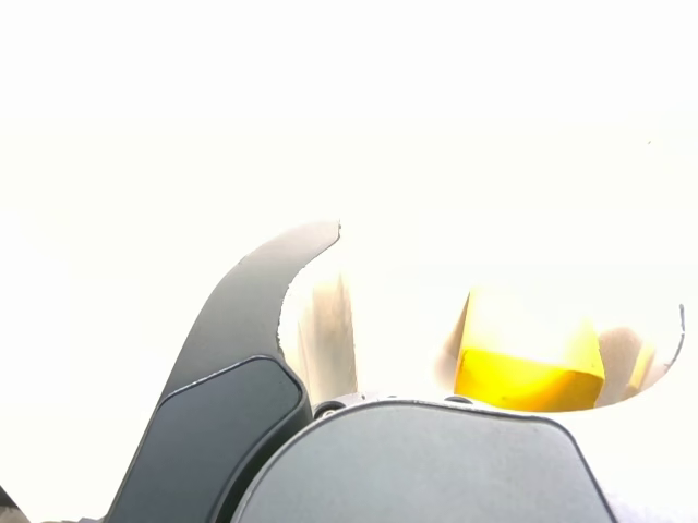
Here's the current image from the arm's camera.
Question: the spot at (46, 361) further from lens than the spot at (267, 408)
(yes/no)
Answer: Yes

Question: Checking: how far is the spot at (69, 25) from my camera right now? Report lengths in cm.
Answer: 17.0 cm, roughly.

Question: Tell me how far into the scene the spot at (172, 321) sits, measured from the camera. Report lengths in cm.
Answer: Close to 23.2 cm.

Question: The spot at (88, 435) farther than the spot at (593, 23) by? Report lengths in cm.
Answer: The spot at (88, 435) sits 20.8 cm further back.

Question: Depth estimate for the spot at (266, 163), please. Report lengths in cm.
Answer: The depth is 17.0 cm.

